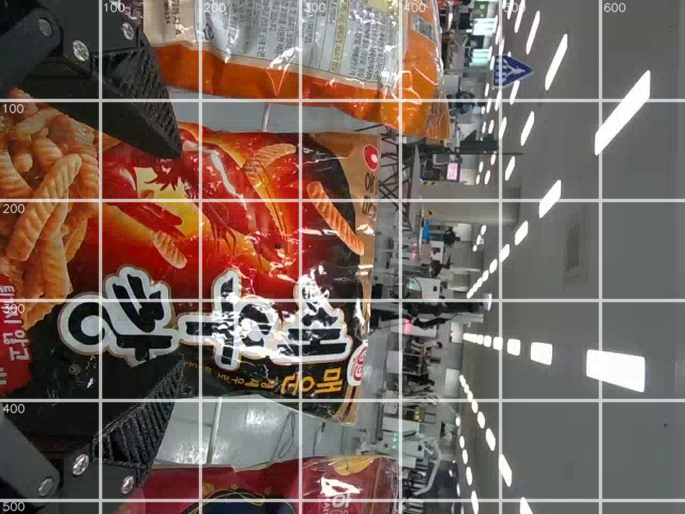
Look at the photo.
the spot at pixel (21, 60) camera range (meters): 0.09
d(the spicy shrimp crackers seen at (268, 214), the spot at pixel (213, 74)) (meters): 0.08
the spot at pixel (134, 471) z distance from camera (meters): 0.11
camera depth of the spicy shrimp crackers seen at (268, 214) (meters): 0.21
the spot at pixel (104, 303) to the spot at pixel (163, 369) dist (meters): 0.06
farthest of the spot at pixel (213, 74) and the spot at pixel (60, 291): spot at pixel (213, 74)
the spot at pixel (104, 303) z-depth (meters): 0.18
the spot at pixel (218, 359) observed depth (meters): 0.19
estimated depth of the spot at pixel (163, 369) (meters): 0.14
